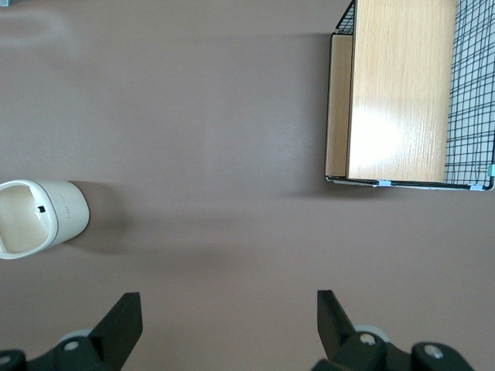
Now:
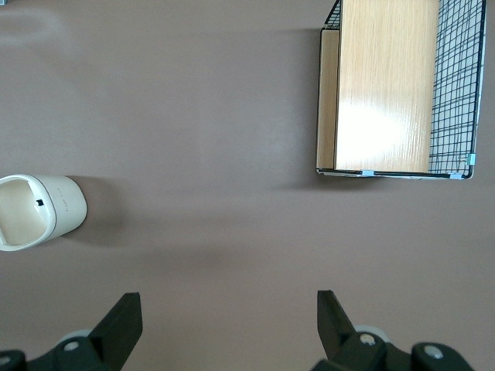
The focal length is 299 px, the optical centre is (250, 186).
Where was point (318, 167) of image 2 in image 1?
[327, 174]
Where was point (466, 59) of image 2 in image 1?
[487, 66]
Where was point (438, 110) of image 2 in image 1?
[454, 118]
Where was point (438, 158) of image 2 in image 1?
[455, 168]
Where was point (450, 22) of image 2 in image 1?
[468, 28]
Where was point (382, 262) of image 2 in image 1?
[392, 272]
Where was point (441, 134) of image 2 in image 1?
[458, 143]
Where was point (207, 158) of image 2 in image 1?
[214, 164]
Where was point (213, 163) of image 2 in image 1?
[219, 169]
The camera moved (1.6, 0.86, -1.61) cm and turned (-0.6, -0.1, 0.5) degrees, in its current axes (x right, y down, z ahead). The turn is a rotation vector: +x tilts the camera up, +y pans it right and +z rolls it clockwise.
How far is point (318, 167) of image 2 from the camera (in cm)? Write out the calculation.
Same point in image 1: (327, 174)
Lens distortion: small
With the camera's turn undone = (327, 174) rotated by (0.6, 0.1, -0.5) degrees = (327, 170)
Parallax in x = 327 - 318 = 9 px, too small to triangulate
Depth ~ 62.9 cm
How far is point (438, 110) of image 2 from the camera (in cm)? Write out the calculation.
Same point in image 1: (454, 118)
Lens distortion: small
With the camera's turn undone = (454, 118) rotated by (0.6, 0.1, -0.5) degrees = (455, 113)
Parallax in x = 455 - 438 = 17 px
Pixels from centre = 455 - 250 = 205 px
Depth = (focal length * move right - pixels from centre * move ahead) / parallax = (299 * 1.6 - 205 * (-1.61)) / 17 = (478.4 - (-330.05)) / 17 = 808.45 / 17 = 47.6 cm
